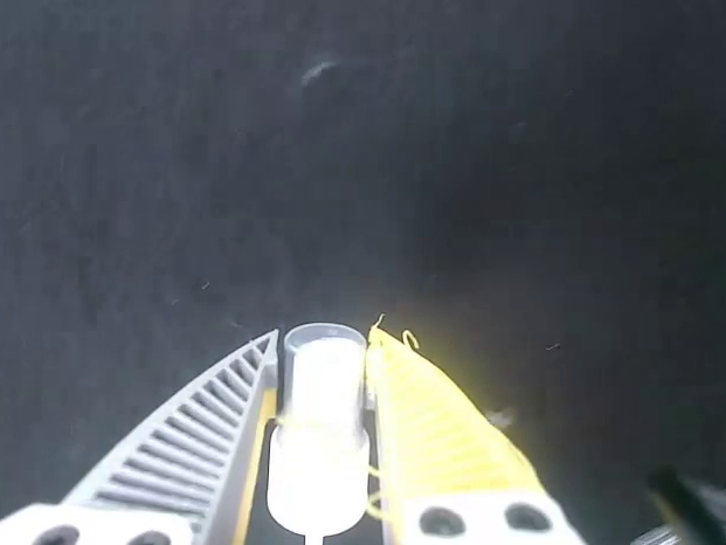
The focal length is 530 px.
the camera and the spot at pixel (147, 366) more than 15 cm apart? yes
